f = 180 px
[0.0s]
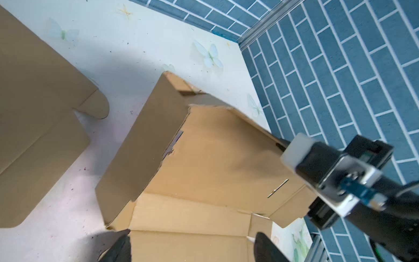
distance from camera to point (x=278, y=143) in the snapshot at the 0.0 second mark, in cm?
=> 26.3
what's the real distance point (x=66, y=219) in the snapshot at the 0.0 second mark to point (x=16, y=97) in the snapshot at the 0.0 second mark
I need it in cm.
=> 15.1
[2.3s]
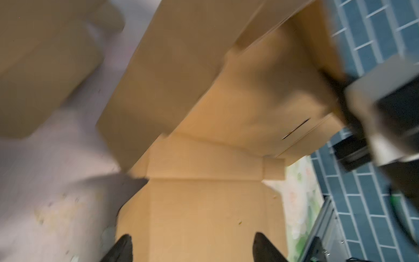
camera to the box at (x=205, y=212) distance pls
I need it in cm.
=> 25.6
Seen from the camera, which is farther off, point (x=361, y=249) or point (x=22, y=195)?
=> point (x=361, y=249)
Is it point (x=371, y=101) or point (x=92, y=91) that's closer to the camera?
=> point (x=371, y=101)
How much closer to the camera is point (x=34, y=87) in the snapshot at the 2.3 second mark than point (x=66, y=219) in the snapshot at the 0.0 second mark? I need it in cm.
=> 4.7
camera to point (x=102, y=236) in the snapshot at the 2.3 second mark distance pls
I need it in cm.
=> 16.1
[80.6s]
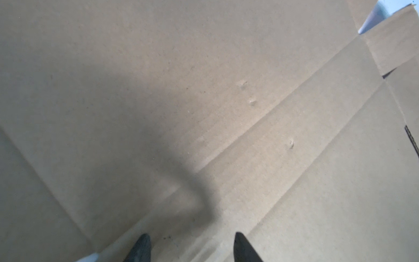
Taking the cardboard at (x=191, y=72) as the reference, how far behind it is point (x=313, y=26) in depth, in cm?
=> 5.4
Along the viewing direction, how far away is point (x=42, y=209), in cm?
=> 7.4
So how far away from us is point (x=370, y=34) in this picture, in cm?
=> 20.4
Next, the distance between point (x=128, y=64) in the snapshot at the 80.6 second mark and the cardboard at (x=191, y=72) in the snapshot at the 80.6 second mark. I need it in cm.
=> 3.7
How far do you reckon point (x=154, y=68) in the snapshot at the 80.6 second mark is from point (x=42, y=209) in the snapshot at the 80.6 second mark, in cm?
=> 8.5
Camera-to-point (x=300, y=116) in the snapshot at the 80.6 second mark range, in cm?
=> 15.2
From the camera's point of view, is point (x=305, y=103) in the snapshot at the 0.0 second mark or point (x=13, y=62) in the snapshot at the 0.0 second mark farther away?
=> point (x=305, y=103) in the snapshot at the 0.0 second mark
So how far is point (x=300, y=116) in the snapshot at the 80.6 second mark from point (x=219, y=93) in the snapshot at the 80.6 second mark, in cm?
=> 7.3
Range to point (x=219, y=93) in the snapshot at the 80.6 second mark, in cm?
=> 12.0
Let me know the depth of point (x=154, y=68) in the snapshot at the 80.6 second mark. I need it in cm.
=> 10.2
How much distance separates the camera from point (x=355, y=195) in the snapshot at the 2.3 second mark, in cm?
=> 63.7
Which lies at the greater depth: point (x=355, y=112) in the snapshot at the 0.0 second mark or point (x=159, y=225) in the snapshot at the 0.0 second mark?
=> point (x=355, y=112) in the snapshot at the 0.0 second mark
